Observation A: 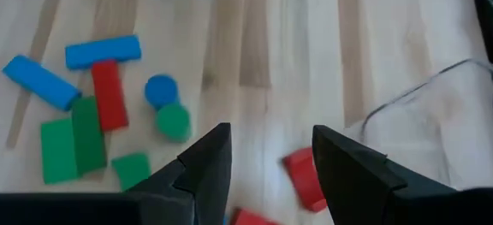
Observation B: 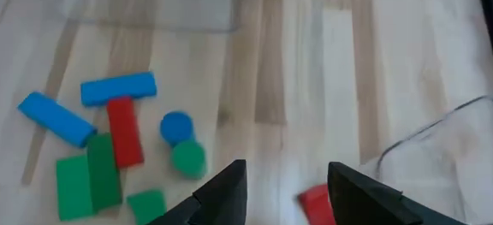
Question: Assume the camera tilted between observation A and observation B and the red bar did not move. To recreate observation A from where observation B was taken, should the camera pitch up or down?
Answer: Down

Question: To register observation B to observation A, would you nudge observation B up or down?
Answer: Up

